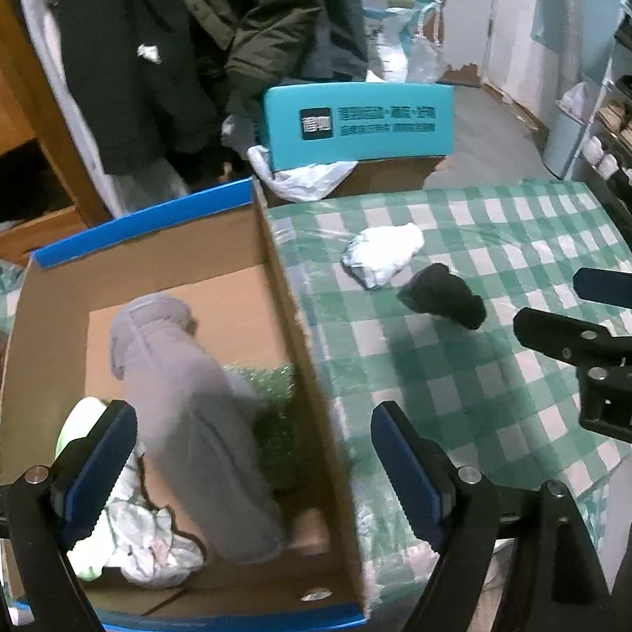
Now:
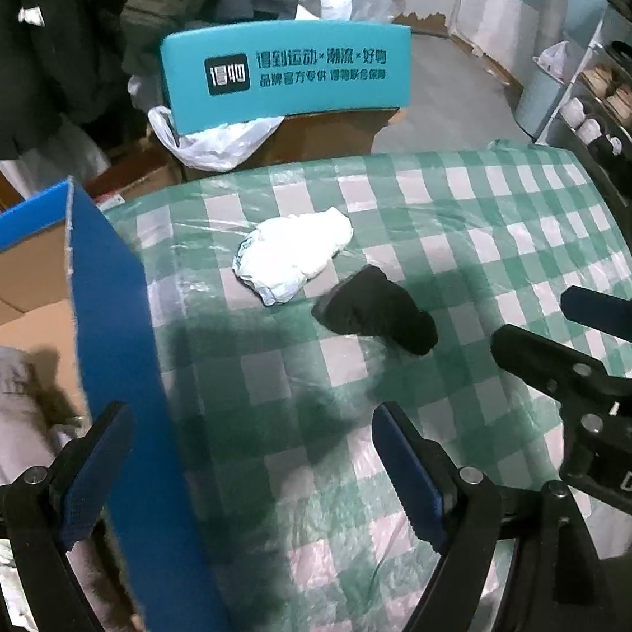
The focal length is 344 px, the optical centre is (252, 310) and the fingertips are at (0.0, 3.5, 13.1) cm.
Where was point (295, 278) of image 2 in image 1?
[391, 267]
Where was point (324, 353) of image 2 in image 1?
[408, 325]
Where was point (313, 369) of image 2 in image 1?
[401, 334]
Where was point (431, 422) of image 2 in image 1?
[485, 379]
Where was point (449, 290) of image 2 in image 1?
[491, 287]
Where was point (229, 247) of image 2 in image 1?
[337, 249]
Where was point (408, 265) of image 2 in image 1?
[461, 268]
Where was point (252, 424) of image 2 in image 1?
[362, 369]
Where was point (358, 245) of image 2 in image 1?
[425, 253]
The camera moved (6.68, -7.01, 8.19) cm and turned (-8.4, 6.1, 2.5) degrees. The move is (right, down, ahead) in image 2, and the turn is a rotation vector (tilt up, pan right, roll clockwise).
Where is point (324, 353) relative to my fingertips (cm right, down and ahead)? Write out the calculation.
Match in image 1: (408, 325)
Lens distortion: small
With the camera's turn undone = (408, 325) rotated by (8.4, -6.1, -2.5) degrees = (366, 269)
Parallax in y = 269 - 353 = -84 px
Pixels from centre = 269 - 310 = -41 px
Depth = (focal length * move down - pixels from centre * move ahead) / parallax = (344 * (-7.01) - (-41) * 8.19) / (-84) = (-2411.44 - (-335.79)) / (-84) = -2075.65 / (-84) = 24.7 cm
Right of the camera ~ 5.3 cm
Down from the camera ~ 3.1 cm
From the fingertips = (right, down, depth) - fingertips = (5.3, 3.1, 24.7) - (0.0, 3.5, 13.1) = (5.3, -0.4, 11.6) cm
Would the fingertips close on that exact spot? no
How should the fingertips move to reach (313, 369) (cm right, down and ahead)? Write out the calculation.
Match in image 1: (401, 334)
Lens distortion: small
With the camera's turn undone = (401, 334) rotated by (8.4, -6.1, -2.5) degrees = (359, 278)
Parallax in y = 278 - 369 = -91 px
Pixels from centre = 278 - 310 = -32 px
Depth = (focal length * move down - pixels from centre * move ahead) / parallax = (344 * (-7.01) - (-32) * 8.19) / (-91) = (-2411.44 - (-262.08)) / (-91) = -2149.36 / (-91) = 23.6 cm
Right of the camera = (x - centre x) * depth / focal length = (313 - 252) * 23.6 / 344 = 4.2 cm
Down from the camera = (y - centre y) * depth / focal length = (369 - 310) * 23.6 / 344 = 4.0 cm
From the fingertips = (right, down, depth) - fingertips = (4.2, 4.0, 23.6) - (0.0, 3.5, 13.1) = (4.2, 0.5, 10.5) cm
Would the fingertips close on that exact spot? no
